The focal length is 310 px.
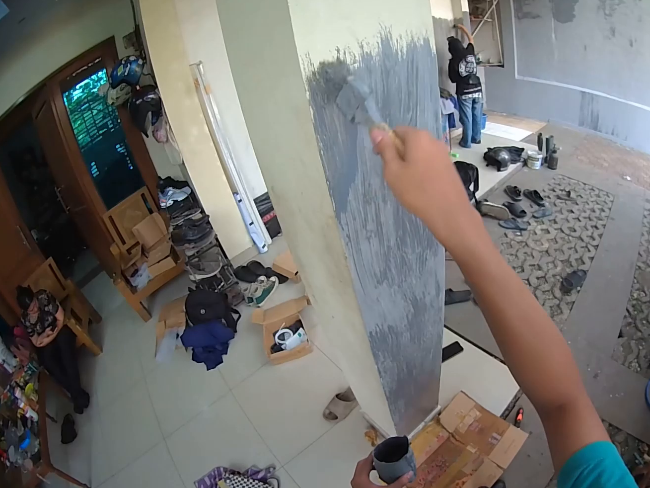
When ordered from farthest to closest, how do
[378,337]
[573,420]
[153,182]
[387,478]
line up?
[153,182]
[378,337]
[387,478]
[573,420]

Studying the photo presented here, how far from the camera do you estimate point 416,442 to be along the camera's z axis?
3.564 feet

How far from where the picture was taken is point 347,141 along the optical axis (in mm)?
392

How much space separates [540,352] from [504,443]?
1233 millimetres

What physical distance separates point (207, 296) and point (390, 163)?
1825 millimetres

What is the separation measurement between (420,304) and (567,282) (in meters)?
1.656

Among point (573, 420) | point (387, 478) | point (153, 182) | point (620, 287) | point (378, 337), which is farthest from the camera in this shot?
point (153, 182)

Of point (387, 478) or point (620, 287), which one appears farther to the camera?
point (620, 287)

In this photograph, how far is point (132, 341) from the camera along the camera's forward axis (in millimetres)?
1966

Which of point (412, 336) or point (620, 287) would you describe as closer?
point (412, 336)

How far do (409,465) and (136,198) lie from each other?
2.652 m

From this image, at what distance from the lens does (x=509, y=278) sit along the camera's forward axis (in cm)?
23.0

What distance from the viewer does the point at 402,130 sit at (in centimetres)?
29.3

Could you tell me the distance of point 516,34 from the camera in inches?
123.90

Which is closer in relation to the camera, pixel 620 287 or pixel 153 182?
pixel 620 287

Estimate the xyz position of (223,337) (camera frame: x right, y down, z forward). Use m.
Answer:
(-0.668, 0.577, 1.814)

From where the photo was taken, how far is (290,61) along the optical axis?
0.318 meters

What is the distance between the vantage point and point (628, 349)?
3.524ft

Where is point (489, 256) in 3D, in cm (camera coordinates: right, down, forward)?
(14.0, 1.0, 23.4)

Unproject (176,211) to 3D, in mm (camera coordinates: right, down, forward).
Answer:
(-1235, -271, 2296)

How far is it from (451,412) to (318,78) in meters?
1.413

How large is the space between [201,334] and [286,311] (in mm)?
608

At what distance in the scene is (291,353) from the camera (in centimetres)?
170.1
